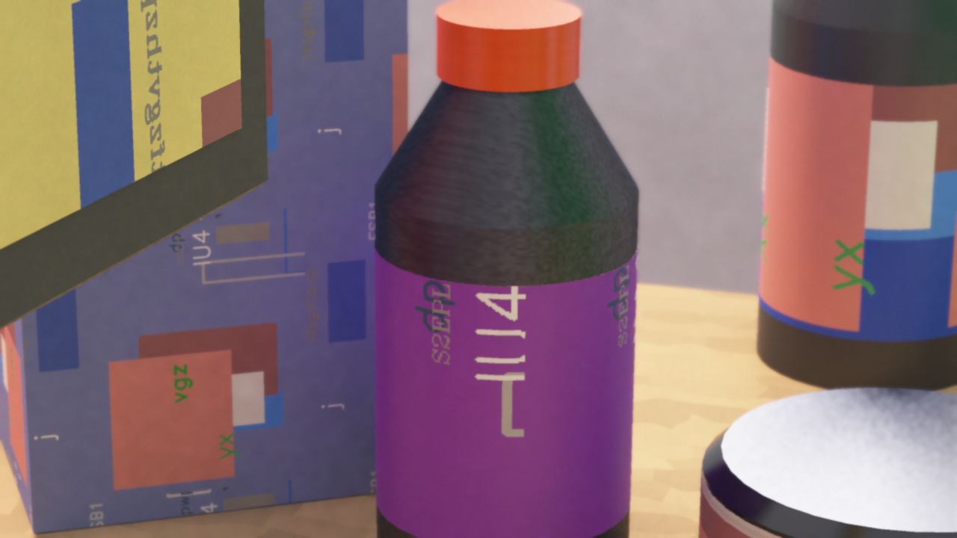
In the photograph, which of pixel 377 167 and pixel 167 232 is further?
pixel 377 167

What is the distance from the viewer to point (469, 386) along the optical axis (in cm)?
51.9

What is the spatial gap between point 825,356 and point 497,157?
17.7cm

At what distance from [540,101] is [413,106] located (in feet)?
2.004

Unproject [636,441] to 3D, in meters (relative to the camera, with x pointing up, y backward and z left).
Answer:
(-0.043, -0.626, -0.039)

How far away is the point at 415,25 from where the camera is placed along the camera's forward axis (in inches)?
43.70

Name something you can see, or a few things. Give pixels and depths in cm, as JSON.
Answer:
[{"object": "bottle", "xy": [505, 293], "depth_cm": 51.1}]

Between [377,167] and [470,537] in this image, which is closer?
[470,537]

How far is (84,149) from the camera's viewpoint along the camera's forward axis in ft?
1.149

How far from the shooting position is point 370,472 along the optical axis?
23.26 inches

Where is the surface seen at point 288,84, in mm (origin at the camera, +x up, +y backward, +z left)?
(41, -555, 42)

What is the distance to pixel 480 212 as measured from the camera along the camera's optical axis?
508mm

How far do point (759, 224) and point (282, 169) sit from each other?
0.559m

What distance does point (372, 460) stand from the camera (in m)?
0.590

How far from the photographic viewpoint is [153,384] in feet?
1.861

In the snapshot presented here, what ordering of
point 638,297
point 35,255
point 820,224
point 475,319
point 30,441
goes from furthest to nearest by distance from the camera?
point 638,297, point 820,224, point 30,441, point 475,319, point 35,255

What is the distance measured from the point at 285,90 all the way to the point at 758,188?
55.9 cm

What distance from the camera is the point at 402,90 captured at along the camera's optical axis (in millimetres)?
563
